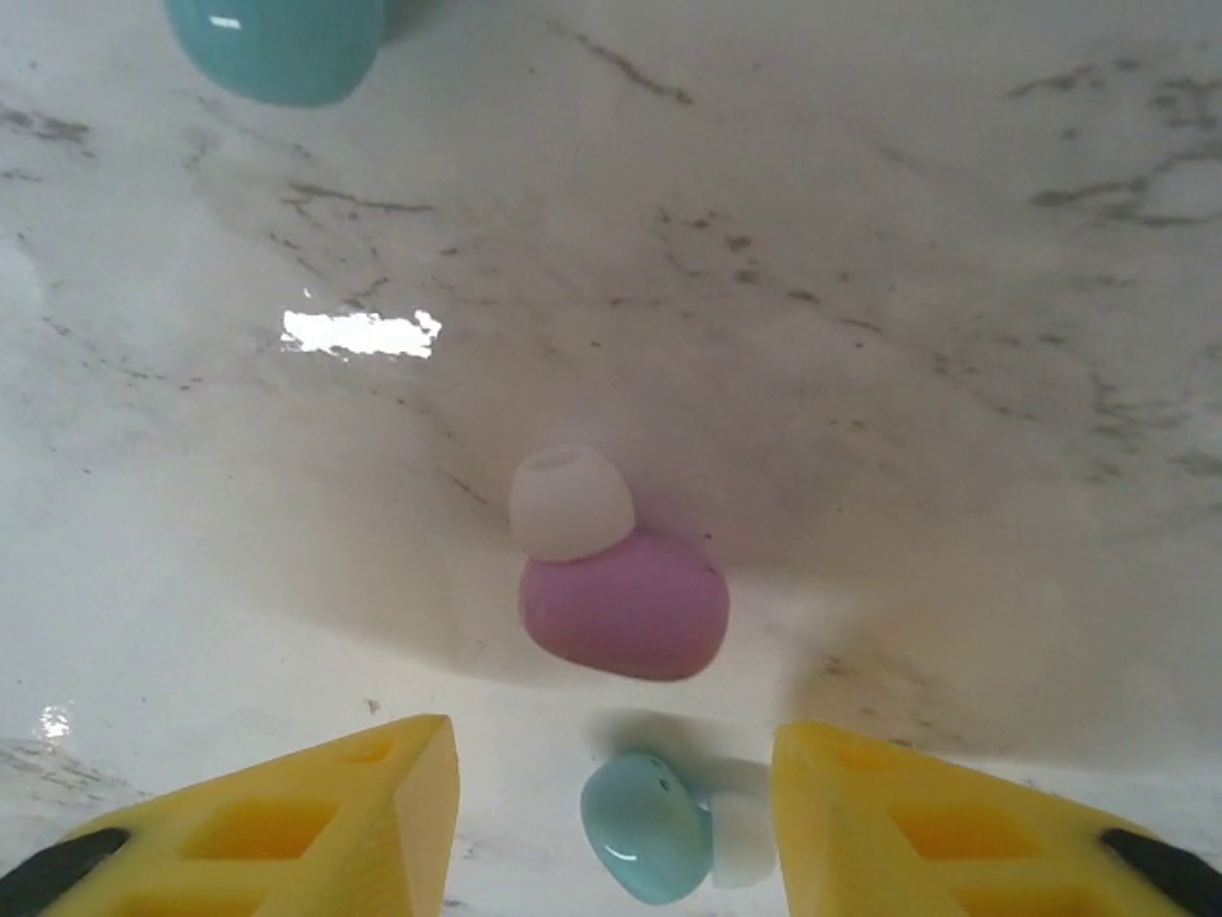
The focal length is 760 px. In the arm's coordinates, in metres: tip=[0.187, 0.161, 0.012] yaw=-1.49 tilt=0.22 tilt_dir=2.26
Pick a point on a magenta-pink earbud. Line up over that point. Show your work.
Magenta-pink earbud: at (627, 595)
Going straight down, the gripper lands at: (624, 704)
Gap right in the image ≈ 0.003 m
Gap up in the image ≈ 0.031 m
Image right, in the arm's axes = (cos(yaw), sin(yaw)) = (cos(-1.49), sin(-1.49)) = (0.081, -0.997)
Image up, in the arm's axes = (-sin(yaw), cos(yaw)) = (0.997, 0.081)
Move = gap right * image right + gap up * image up = 0.003 * (0.081, -0.997) + 0.031 * (0.997, 0.081) = (0.031, 0.000) m
Target = tip + move = (0.187, 0.161) + (0.031, 0.000) = (0.218, 0.161) m
Length of the move = sqrt(0.031^2 + 0.000^2) = 0.031 m
Lined up already (within 0.02 m)? 0.031 >= 0.02, so no
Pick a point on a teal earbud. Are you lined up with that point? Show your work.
Teal earbud: at (650, 824)
Going straight down, the gripper lands at: (624, 704)
Gap right in the image ≈ 0.005 m
Gap up in the image ≈ -0.011 m
Image right, in the arm's axes = (cos(yaw), sin(yaw)) = (cos(-1.49), sin(-1.49)) = (0.081, -0.997)
Image up, in the arm's axes = (-sin(yaw), cos(yaw)) = (0.997, 0.081)
Move = gap right * image right + gap up * image up = 0.005 * (0.081, -0.997) + (-0.011) * (0.997, 0.081) = (-0.011, -0.006) m
Target = tip + move = (0.187, 0.161) + (-0.011, -0.006) = (0.176, 0.155) m
Length of the move = sqrt((-0.011)^2 + (-0.006)^2) = 0.013 m
Lined up (within 0.02 m)? 0.013 < 0.02, so yes
